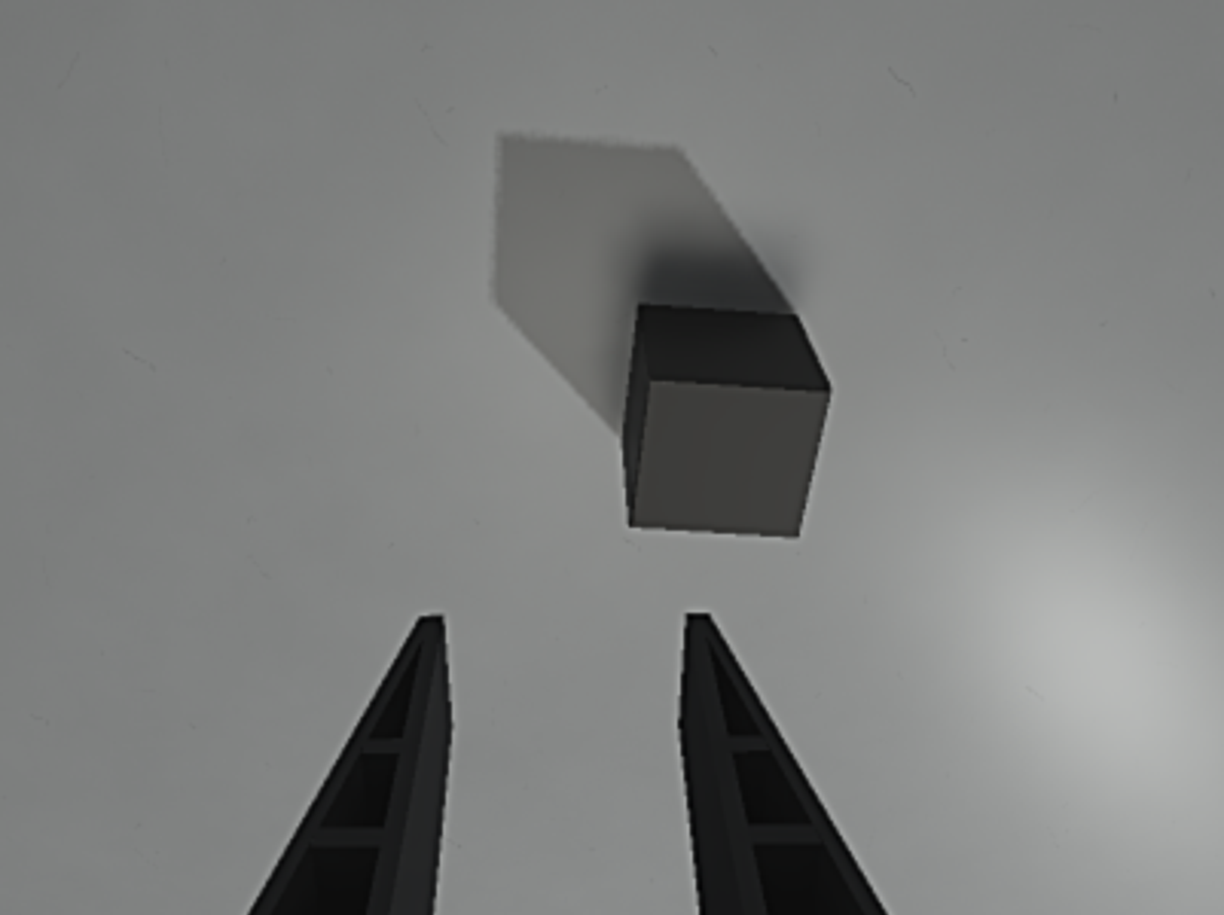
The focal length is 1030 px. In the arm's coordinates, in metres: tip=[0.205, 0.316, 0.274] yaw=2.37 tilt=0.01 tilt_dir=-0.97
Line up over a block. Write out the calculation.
Block: at (721, 422)
Spot straight below the gripper: (568, 153)
Gap right in the picture ≈ 0.039 m
Gap up in the picture ≈ -0.056 m
Picture right, in the arm's axes = (cos(yaw), sin(yaw)) = (cos(2.37), sin(2.37)) = (-0.717, 0.697)
Picture up, in the arm's axes = (-sin(yaw), cos(yaw)) = (-0.697, -0.717)
Move = gap right × picture right + gap up × picture up = 0.039 × (-0.717, 0.697) + (-0.056) × (-0.697, -0.717) = (0.011, 0.067) m
Target = tip + move = (0.205, 0.316) + (0.011, 0.067) = (0.216, 0.383) m
Distance to move = √(0.011² + 0.067²) = 0.068 m
Lined up before the move (within 0.02 m)? 0.068 ≥ 0.02, so no
